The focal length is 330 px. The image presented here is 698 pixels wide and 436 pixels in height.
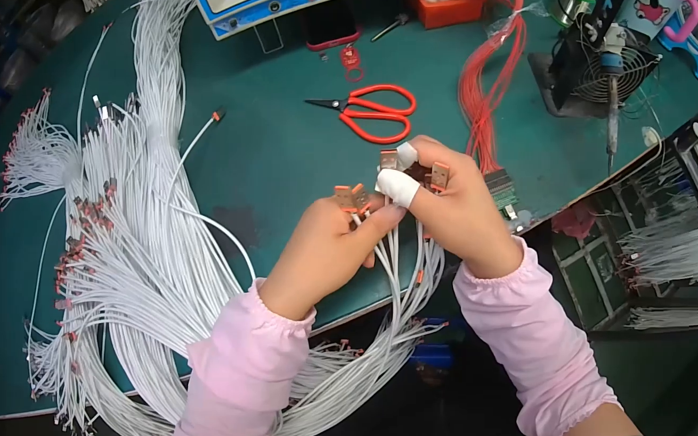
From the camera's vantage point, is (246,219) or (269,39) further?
(269,39)

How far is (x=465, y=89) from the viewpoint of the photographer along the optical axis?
349 mm

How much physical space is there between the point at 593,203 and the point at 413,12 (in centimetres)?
114.4

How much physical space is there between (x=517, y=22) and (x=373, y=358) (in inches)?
16.70

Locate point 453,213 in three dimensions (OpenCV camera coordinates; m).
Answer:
(0.071, -0.003, 0.216)

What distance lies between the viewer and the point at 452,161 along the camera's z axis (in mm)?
222

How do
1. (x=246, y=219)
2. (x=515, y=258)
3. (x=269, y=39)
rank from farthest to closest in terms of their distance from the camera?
(x=269, y=39)
(x=246, y=219)
(x=515, y=258)

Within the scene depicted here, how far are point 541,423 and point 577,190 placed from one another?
26.1 centimetres

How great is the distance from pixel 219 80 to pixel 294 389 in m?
0.425

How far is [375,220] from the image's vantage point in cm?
24.6

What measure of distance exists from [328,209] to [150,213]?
0.789 feet

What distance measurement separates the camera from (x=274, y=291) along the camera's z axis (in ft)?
0.741

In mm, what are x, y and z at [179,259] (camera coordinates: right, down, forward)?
(-185, 45, 319)

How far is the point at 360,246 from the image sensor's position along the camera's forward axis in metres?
0.240

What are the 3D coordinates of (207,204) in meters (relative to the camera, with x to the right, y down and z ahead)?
(-0.171, -0.015, 0.371)

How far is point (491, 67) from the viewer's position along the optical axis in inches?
13.35

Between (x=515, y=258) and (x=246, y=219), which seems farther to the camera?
(x=246, y=219)

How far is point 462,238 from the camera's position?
0.218m

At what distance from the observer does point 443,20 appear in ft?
1.252

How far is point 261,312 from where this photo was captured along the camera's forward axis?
0.725 feet

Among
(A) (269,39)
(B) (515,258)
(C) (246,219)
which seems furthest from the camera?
(A) (269,39)

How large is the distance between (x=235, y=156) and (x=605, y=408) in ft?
1.591
